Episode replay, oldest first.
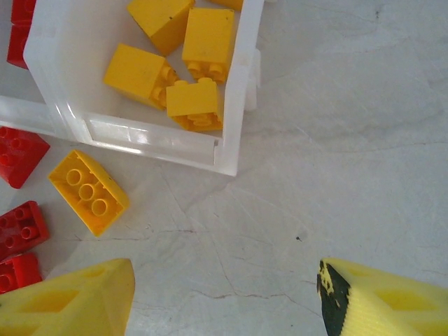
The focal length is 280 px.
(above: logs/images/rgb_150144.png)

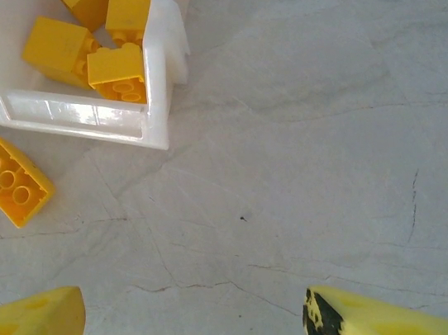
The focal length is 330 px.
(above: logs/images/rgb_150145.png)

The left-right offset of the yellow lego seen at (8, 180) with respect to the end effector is 5.0 inches left.
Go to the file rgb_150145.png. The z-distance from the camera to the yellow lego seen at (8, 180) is 8.8 inches.
